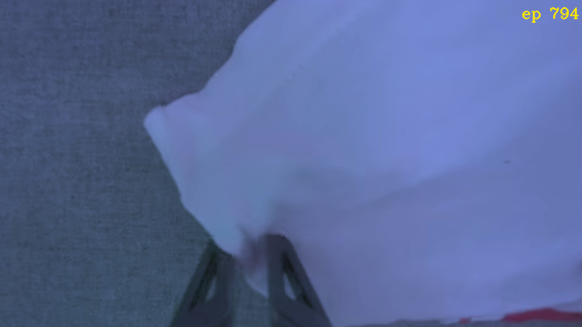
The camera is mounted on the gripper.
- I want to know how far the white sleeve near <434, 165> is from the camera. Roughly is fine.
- 10 centimetres
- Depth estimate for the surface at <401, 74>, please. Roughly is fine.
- 10 centimetres
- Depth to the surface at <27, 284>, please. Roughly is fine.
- 11 centimetres
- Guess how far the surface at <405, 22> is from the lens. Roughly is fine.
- 10 centimetres
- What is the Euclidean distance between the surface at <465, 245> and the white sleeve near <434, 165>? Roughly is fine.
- 2 centimetres
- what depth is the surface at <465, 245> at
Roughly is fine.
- 10 centimetres
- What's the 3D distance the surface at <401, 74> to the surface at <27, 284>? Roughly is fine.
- 11 centimetres
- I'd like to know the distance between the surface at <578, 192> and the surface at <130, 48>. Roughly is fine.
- 12 centimetres
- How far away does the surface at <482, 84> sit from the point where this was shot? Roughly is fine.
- 10 centimetres
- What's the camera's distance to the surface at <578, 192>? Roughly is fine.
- 11 centimetres
